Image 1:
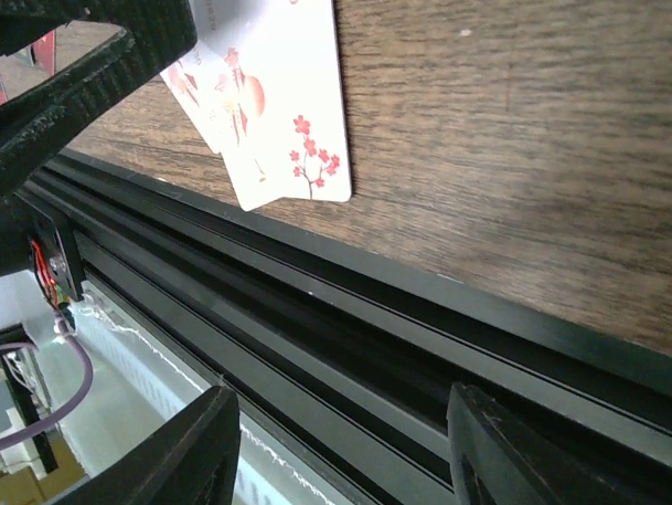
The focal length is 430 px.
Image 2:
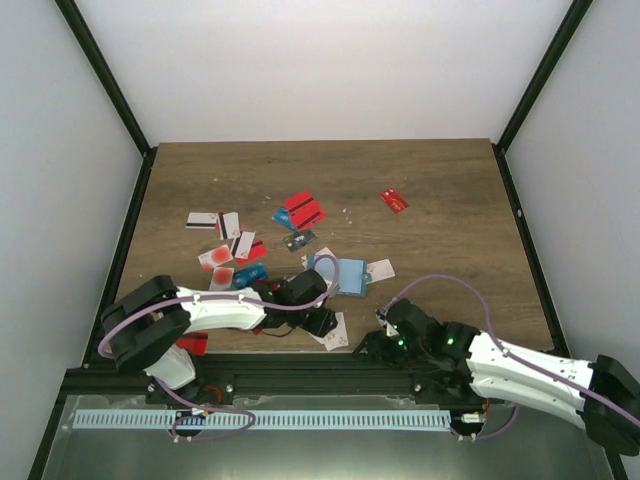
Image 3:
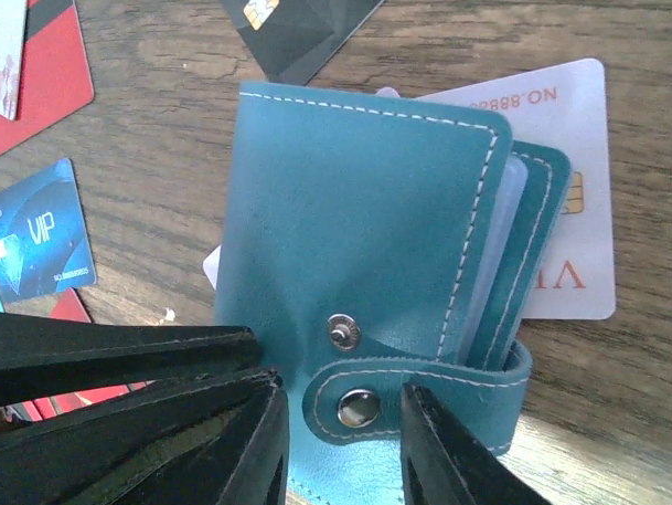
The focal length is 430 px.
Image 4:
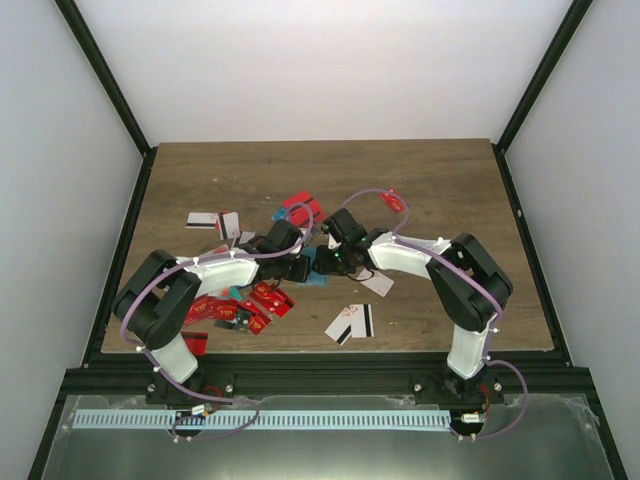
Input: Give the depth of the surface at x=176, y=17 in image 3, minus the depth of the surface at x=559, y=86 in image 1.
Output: 2.6 in
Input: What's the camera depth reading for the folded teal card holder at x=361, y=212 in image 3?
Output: 3.6 in
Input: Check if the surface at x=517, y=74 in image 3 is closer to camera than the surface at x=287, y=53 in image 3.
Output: yes
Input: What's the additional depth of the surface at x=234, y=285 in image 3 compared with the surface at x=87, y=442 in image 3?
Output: 1.8 in
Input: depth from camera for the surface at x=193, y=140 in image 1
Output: 6.4 in
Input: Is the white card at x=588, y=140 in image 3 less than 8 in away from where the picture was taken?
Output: yes
